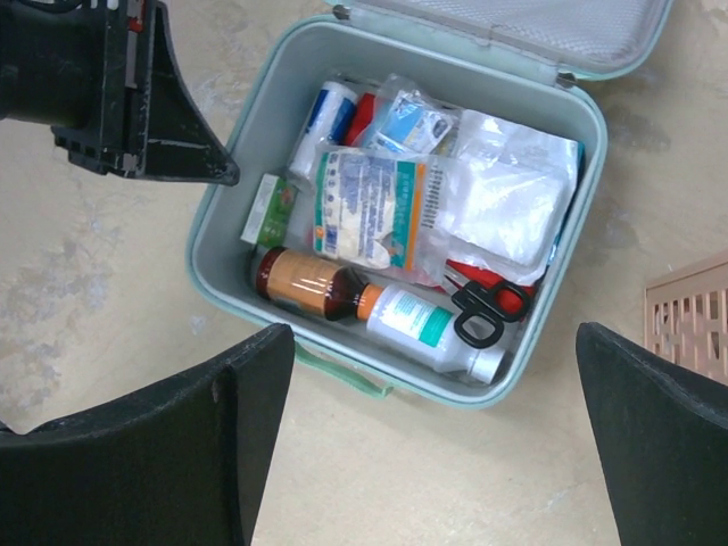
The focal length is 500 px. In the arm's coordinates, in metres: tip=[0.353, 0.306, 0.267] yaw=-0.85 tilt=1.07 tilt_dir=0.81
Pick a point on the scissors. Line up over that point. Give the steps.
Scissors: pixel (498, 304)
Where the gripper would land: (483, 349)
Error right in the image ≈ 0.011 m
Error up in the image ≈ 0.033 m
Image right, in the arm's axes = (cos(yaw), sin(yaw)) = (cos(-0.85), sin(-0.85)) = (0.660, -0.751)
Image up, in the arm's axes = (-sin(yaw), cos(yaw)) = (0.751, 0.660)
Move = error right × image right + error up × image up = 0.011 × (0.660, -0.751) + 0.033 × (0.751, 0.660) = (0.032, 0.014) m
New position = tip + move = (0.353, 0.306) + (0.032, 0.014) = (0.385, 0.320) m
Length of the move = √(0.032² + 0.014²) = 0.035 m
Lined up already (within 0.02 m)? 0.035 ≥ 0.02, so no
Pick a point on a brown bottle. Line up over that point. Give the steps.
Brown bottle: pixel (307, 283)
Where the gripper would land: (483, 349)
Error right in the image ≈ -0.130 m
Error up in the image ≈ 0.049 m
Image right, in the arm's axes = (cos(yaw), sin(yaw)) = (cos(-0.85), sin(-0.85)) = (0.660, -0.751)
Image up, in the arm's axes = (-sin(yaw), cos(yaw)) = (0.751, 0.660)
Move = error right × image right + error up × image up = -0.130 × (0.660, -0.751) + 0.049 × (0.751, 0.660) = (-0.049, 0.130) m
New position = tip + move = (0.353, 0.306) + (-0.049, 0.130) = (0.304, 0.436) m
Length of the move = √((-0.049)² + 0.130²) = 0.139 m
Lined up already (within 0.02 m)? 0.139 ≥ 0.02, so no
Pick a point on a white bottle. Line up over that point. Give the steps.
White bottle: pixel (411, 323)
Where the gripper would land: (483, 349)
Error right in the image ≈ -0.052 m
Error up in the image ≈ 0.019 m
Image right, in the arm's axes = (cos(yaw), sin(yaw)) = (cos(-0.85), sin(-0.85)) = (0.660, -0.751)
Image up, in the arm's axes = (-sin(yaw), cos(yaw)) = (0.751, 0.660)
Move = error right × image right + error up × image up = -0.052 × (0.660, -0.751) + 0.019 × (0.751, 0.660) = (-0.020, 0.052) m
New position = tip + move = (0.353, 0.306) + (-0.020, 0.052) = (0.333, 0.358) m
Length of the move = √((-0.020)² + 0.052²) = 0.056 m
Lined up already (within 0.02 m)? 0.056 ≥ 0.02, so no
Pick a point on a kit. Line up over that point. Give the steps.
Kit: pixel (418, 142)
Where the gripper would land: (483, 349)
Error right in the image ≈ -0.046 m
Error up in the image ≈ 0.152 m
Image right, in the arm's axes = (cos(yaw), sin(yaw)) = (cos(-0.85), sin(-0.85)) = (0.660, -0.751)
Image up, in the arm's axes = (-sin(yaw), cos(yaw)) = (0.751, 0.660)
Move = error right × image right + error up × image up = -0.046 × (0.660, -0.751) + 0.152 × (0.751, 0.660) = (0.084, 0.135) m
New position = tip + move = (0.353, 0.306) + (0.084, 0.135) = (0.437, 0.441) m
Length of the move = √(0.084² + 0.135²) = 0.159 m
Lined up already (within 0.02 m)? 0.159 ≥ 0.02, so no
